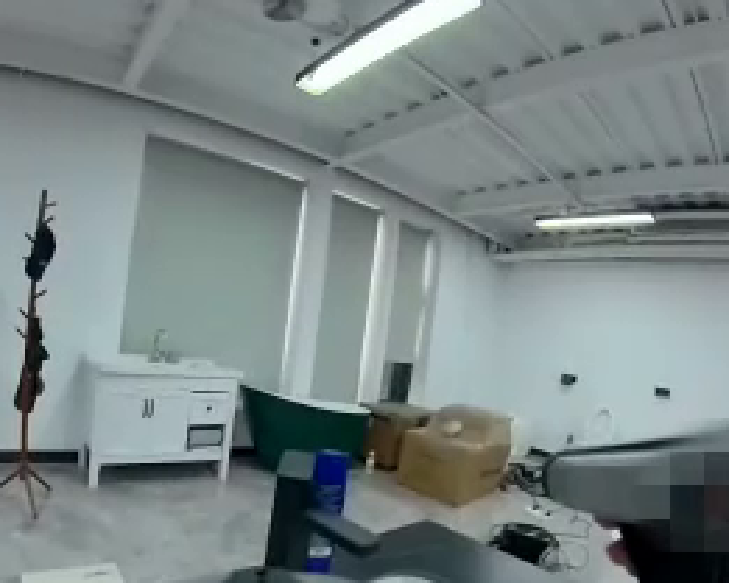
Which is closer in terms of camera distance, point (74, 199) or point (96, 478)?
point (96, 478)

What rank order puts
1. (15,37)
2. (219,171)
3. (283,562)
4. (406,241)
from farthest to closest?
(406,241) → (219,171) → (15,37) → (283,562)

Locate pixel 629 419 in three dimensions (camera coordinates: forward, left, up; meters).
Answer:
(4.473, -3.047, -1.304)

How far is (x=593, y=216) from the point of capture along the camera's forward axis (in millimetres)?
3952

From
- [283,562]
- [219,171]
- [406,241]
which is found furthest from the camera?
[406,241]

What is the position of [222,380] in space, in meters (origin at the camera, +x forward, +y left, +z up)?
(2.578, 0.912, -0.570)

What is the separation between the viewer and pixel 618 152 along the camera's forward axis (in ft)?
10.79

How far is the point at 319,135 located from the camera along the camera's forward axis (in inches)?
137.80

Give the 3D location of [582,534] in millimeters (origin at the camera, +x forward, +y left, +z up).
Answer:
(2595, -1596, -1582)

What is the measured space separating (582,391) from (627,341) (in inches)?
30.18

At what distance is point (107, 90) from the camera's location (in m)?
2.50

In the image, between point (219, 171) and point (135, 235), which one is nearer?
point (135, 235)

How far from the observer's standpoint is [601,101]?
268.9 cm

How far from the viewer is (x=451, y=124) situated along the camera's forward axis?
9.617 ft

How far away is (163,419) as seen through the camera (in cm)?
227.5

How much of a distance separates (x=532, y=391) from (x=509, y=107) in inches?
145.37

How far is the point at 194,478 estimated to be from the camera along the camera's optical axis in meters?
2.41

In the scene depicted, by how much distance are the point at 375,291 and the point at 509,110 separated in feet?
6.73

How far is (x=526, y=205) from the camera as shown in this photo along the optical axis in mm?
4214

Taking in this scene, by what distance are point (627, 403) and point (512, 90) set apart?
12.215 ft

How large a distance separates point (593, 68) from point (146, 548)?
10.854 ft

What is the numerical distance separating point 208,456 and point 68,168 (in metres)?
2.14

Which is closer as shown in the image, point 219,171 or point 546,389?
point 219,171
